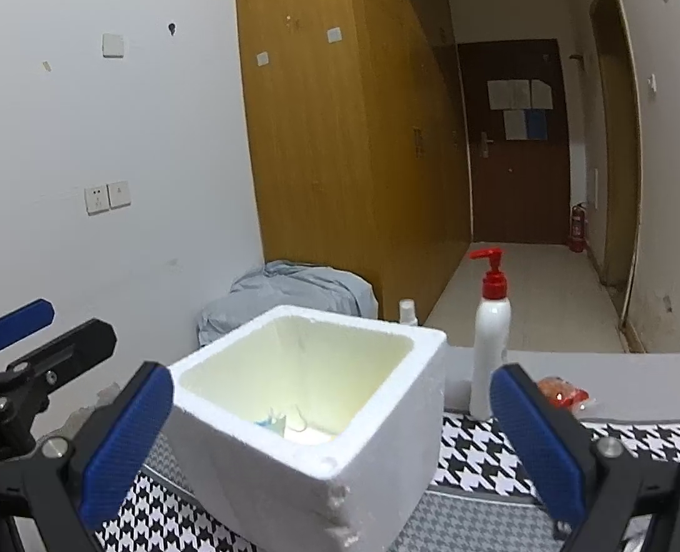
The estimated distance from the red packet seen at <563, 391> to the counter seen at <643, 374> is 16 cm.
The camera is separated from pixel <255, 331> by 35 cm.
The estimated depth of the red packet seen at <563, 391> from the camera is 39 cm.
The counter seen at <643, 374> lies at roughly 40 cm from the camera.
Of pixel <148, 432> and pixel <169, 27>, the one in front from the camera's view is pixel <148, 432>.
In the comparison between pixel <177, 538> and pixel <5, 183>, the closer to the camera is pixel <177, 538>.
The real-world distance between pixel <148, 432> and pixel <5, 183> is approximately 113 cm.
